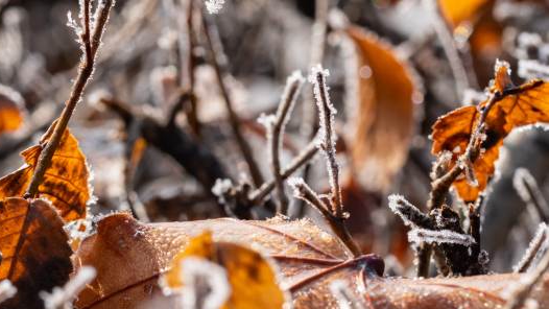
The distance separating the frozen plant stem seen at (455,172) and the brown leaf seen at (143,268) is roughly 2.6 inches.
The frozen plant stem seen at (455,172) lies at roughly 10.2 inches from the camera.
